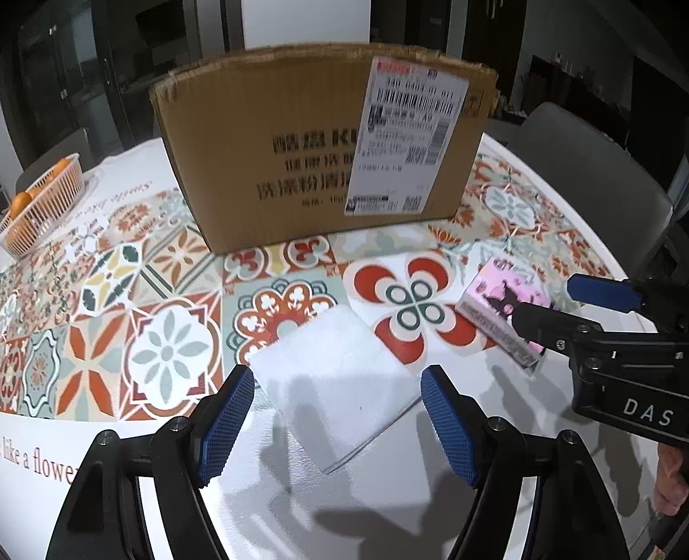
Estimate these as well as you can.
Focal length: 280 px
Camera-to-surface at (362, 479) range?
It's about 119 millimetres away.
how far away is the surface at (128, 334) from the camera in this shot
It's about 166 millimetres away.
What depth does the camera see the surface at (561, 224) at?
274 millimetres.
